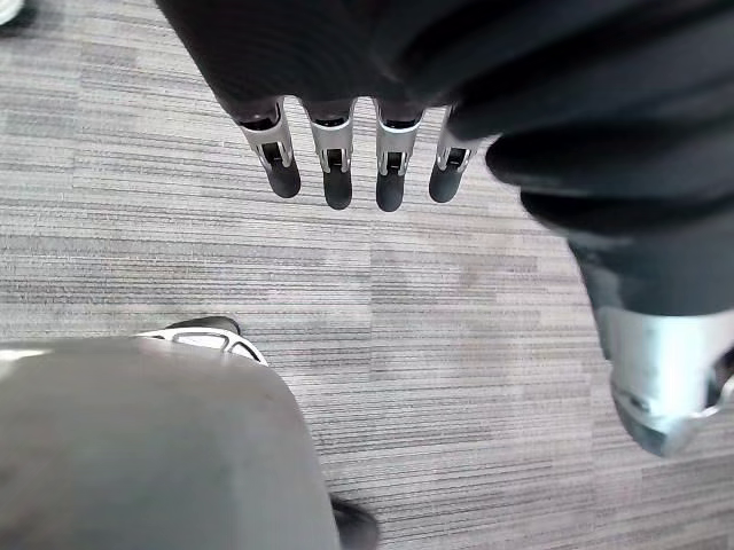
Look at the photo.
[request] Is the point at <86, 398> less than 30 centimetres from the camera?
[reply] yes
[request] When you look at this picture and think about how far things are from the camera, which would you say is nearer, the point at <103, 372> or the point at <138, 324>?
[reply] the point at <103, 372>
[request] I'd like to know the distance between the point at <584, 265> and the point at <103, 372>. No need to be exact. Don't use digits.
[reply] nineteen centimetres
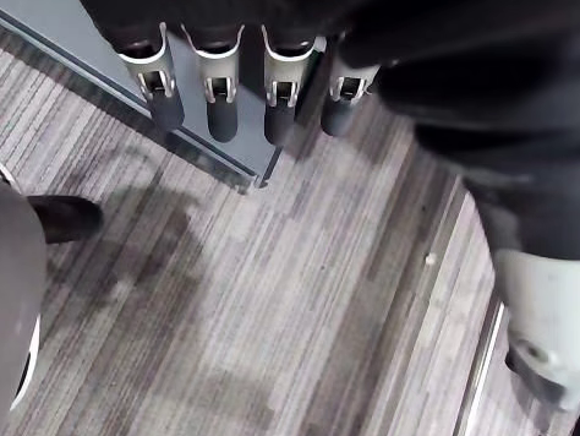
[request] Is the point at <573, 104> less than 9 centimetres from the camera?
[reply] yes
[request] When you look at this picture and think about how far things are from the camera, which would you say is nearer, the point at <530, 257> or the point at <359, 113>?
[reply] the point at <530, 257>
[request] I'd like to know the distance between the point at <359, 113> and the point at <110, 172>. No need to be exact. Don't use digits.
[reply] fifty centimetres
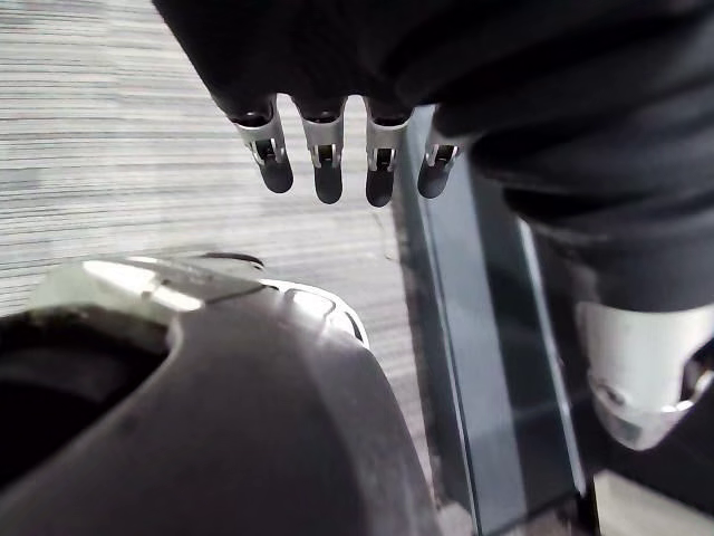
[request] Is the point at <397, 348> less than 100 centimetres from the camera?
[reply] yes
[request] When you look at this picture and think about how far things are from the camera, which would you say is nearer, the point at <59, 236> or the point at <412, 65>?
[reply] the point at <412, 65>
[request] I'd like to know the distance between the point at <50, 513> and the point at <355, 478>. No need to be exact. Don't use digits.
[reply] eight centimetres
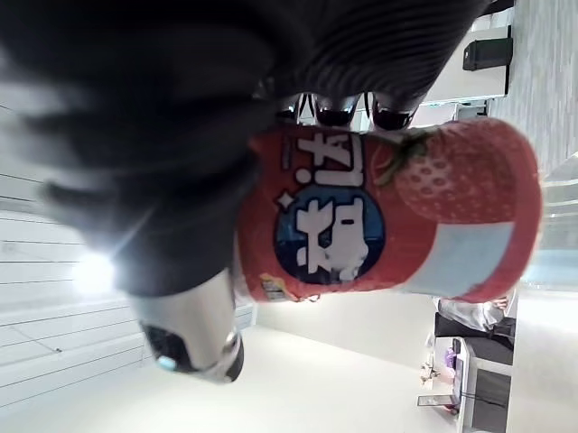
[request] Is the point at <157, 23> less than 1.7 centimetres from the camera?
[reply] no
[request] When you look at this picture and think about how far things are from the camera, which would you say is nearer, the point at <177, 56> or the point at <246, 240>?
[reply] the point at <177, 56>
[request] I'd like to know the distance between the point at <229, 205> and the point at <452, 225>. No need to be exact. Don't use digits.
[reply] six centimetres
